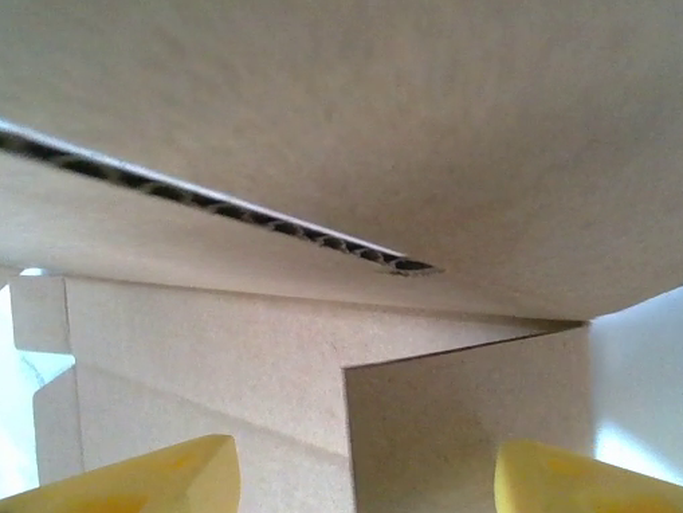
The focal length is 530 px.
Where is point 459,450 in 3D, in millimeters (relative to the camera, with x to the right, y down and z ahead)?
(22, 35, 95)

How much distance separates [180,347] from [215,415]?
0.032m

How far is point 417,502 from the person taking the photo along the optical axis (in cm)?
9.3

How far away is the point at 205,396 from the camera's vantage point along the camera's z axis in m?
0.201

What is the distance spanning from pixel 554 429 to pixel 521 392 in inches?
0.43

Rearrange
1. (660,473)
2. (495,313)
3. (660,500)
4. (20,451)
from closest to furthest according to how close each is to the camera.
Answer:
(660,500)
(660,473)
(495,313)
(20,451)

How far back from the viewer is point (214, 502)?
8.2 centimetres

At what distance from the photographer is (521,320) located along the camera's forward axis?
11.2 centimetres

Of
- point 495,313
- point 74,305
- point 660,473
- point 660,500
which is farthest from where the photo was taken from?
point 74,305

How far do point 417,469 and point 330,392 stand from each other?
63mm

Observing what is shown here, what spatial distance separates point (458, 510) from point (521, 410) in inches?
0.87

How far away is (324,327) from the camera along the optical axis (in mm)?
152

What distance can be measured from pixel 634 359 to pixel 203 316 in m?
0.147

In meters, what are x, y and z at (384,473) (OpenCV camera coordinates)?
(0.007, 0.037, 0.090)

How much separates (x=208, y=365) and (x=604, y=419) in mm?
140

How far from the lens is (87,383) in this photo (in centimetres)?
28.5

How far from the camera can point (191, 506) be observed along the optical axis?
72 millimetres

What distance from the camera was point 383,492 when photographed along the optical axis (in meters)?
0.090

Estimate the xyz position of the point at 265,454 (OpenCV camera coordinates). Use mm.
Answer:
(-26, 66, 177)

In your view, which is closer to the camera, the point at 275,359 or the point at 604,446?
the point at 604,446

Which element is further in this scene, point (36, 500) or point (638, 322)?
point (638, 322)

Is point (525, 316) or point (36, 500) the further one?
point (525, 316)

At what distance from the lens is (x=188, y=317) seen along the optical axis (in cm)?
20.5
